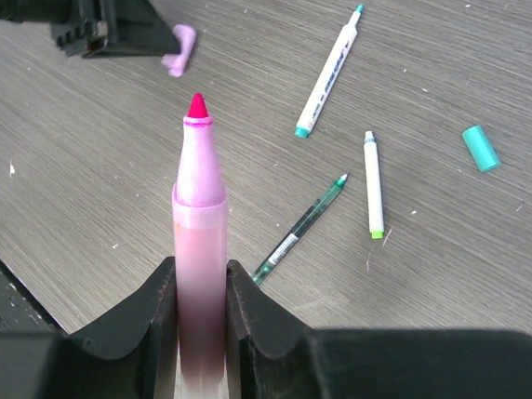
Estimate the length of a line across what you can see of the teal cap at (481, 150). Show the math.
Real size ≈ 3.2 cm
Edges: (469, 127), (491, 169)
Size in the image = √((491 − 469)² + (169 − 127)²) = 47 px
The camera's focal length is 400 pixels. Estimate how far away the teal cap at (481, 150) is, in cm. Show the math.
Depth = focal length × real size ÷ size in the image = 400 × 3.2 ÷ 47 = 27.2 cm
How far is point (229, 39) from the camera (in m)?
0.37
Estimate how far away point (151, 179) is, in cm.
40.0
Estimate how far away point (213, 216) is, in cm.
10.1
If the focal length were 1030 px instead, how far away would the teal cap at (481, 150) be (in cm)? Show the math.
Depth = focal length × real size ÷ size in the image = 1030 × 3.2 ÷ 47 = 70.1 cm
